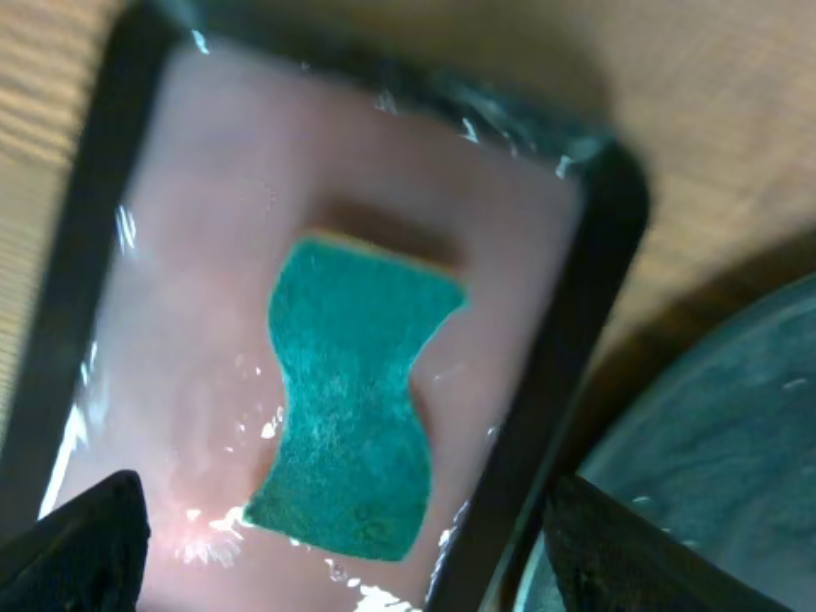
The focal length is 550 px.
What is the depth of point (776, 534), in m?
0.23
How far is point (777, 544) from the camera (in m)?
0.23
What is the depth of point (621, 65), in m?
0.21
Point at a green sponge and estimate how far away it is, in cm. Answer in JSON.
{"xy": [364, 303], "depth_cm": 19.6}
